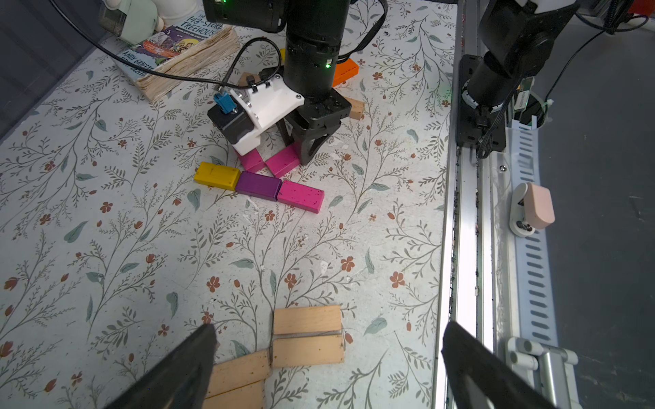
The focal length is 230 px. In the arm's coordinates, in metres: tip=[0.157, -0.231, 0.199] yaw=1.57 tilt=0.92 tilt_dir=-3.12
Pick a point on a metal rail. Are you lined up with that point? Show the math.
Metal rail: at (468, 212)
Where the gripper would land if it went straight down: (333, 327)
Error right in the picture ≈ 0.189 m
Error up in the picture ≈ 0.132 m
Picture right, in the arm's axes = (cos(yaw), sin(yaw)) = (cos(1.57), sin(1.57)) = (0.001, 1.000)
Picture up, in the arm's axes = (-sin(yaw), cos(yaw)) = (-1.000, 0.001)
Move = error right × picture right + error up × picture up = 0.189 × (0.001, 1.000) + 0.132 × (-1.000, 0.001) = (-0.132, 0.189) m
Goal = tip + move = (0.157, -0.231) + (-0.132, 0.189) = (0.025, -0.042) m
Distance to move = √((-0.132)² + 0.189²) = 0.231 m
Lined up (within 0.02 m)? 0.231 ≥ 0.02, so no
